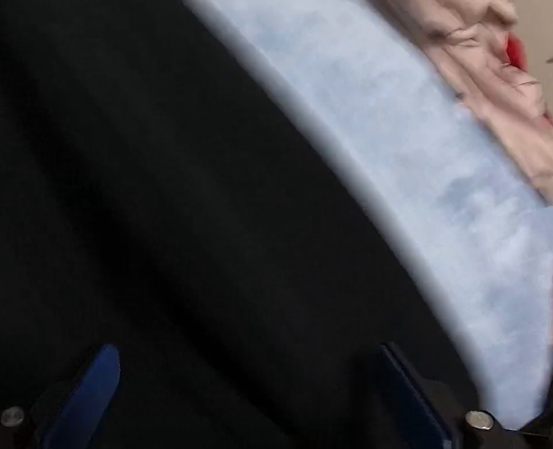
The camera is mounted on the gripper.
Along the viewing direction, how far away is the quilted bed at pixel (382, 100) (mm)? Use a full sentence.
In camera coordinates, the quilted bed at pixel (382, 100) has a depth of 288 mm.
Can you tell how far the spot at (466, 10) is from the camera (mm)? Use a full sentence.
The z-distance from the camera to the spot at (466, 10) is 344 mm.
In the actual world, the quilted bed at pixel (382, 100) is how far from the spot at (405, 124) (mm)? Use a full sentence.
A straight line from the quilted bed at pixel (382, 100) to the spot at (405, 124) would be 28 mm long.
whats closer to the camera the spot at (405, 124) or the spot at (489, 31)
Use a full sentence.
In the depth comparison of the spot at (405, 124) and the spot at (489, 31), the closer one is the spot at (405, 124).
distance the spot at (51, 435) and the spot at (489, 31)
(in mm) Use a full sentence.
The estimated distance from the spot at (489, 31) to the spot at (51, 435) is 566 mm.
